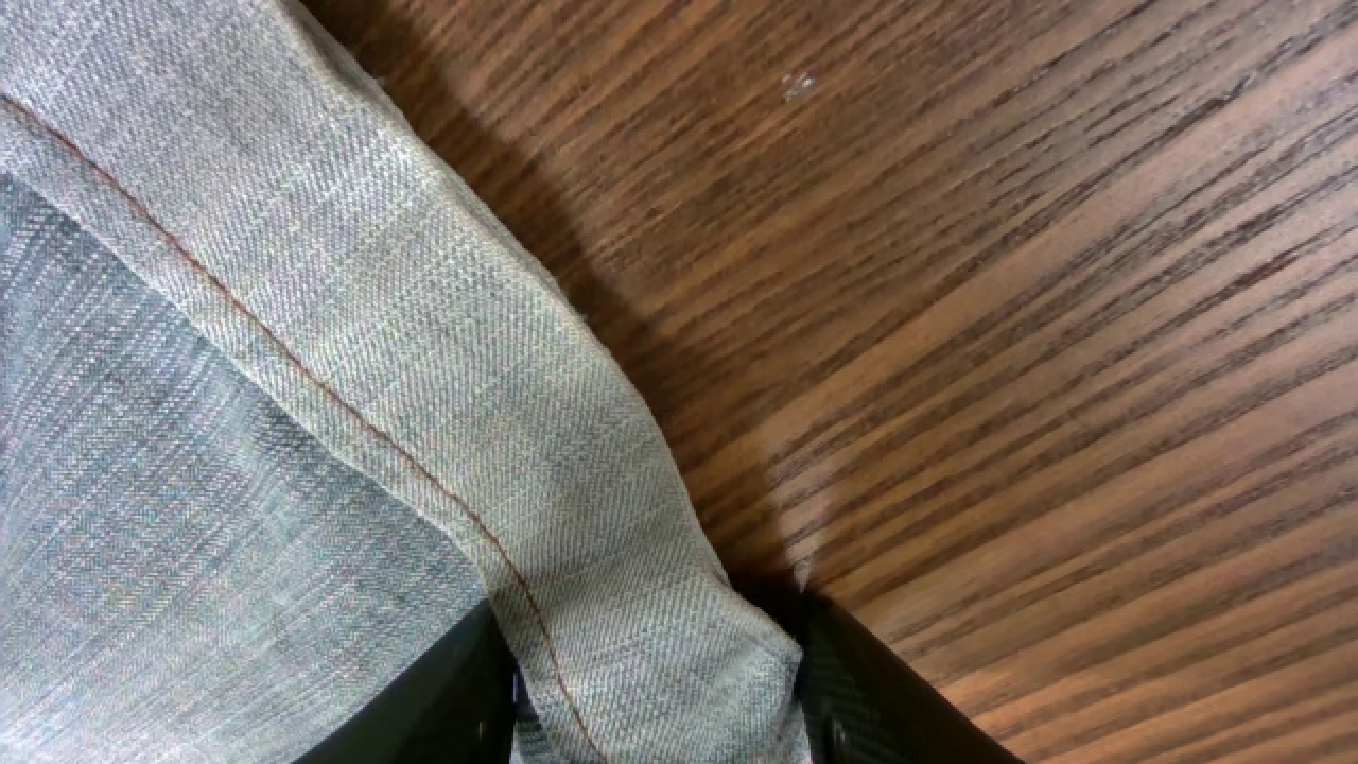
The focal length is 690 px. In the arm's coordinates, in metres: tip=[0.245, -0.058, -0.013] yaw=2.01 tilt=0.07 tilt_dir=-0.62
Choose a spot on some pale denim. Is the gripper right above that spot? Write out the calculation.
Pale denim: pixel (427, 421)
Where the gripper would land: (671, 632)
Error right in the picture ~ -0.027 m
Error up in the picture ~ 0.035 m
Picture right, in the arm's axes = (cos(yaw), sin(yaw)) = (cos(2.01), sin(2.01)) = (-0.425, 0.905)
Picture up, in the arm's axes = (-sin(yaw), cos(yaw)) = (-0.905, -0.425)
Move = error right * picture right + error up * picture up = -0.027 * (-0.425, 0.905) + 0.035 * (-0.905, -0.425) = (-0.020, -0.039) m
Goal = tip + move = (0.245, -0.058) + (-0.020, -0.039) = (0.225, -0.097) m
Length of the move = sqrt((-0.020)**2 + (-0.039)**2) = 0.044 m
Lined up (within 0.02 m)? 0.044 >= 0.02, so no
